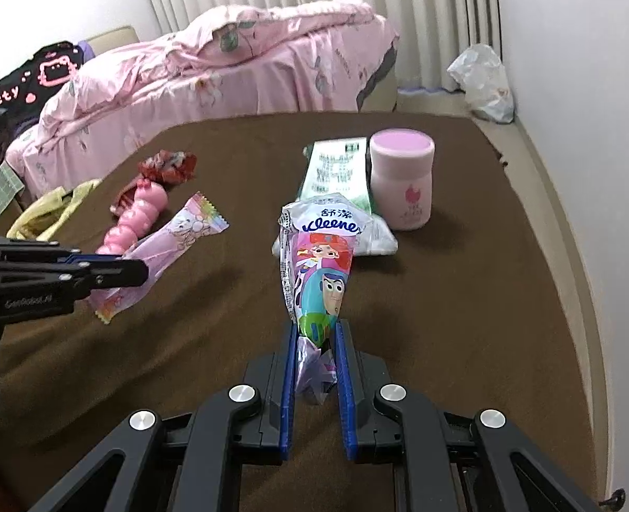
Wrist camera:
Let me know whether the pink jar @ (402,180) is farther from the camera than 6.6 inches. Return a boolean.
true
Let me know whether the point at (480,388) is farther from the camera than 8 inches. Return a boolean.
false
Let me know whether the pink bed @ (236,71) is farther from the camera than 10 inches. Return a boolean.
true
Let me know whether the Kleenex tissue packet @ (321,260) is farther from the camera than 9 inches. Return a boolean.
false
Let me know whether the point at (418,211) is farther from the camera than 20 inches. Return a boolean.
false
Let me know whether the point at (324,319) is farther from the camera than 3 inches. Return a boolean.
true
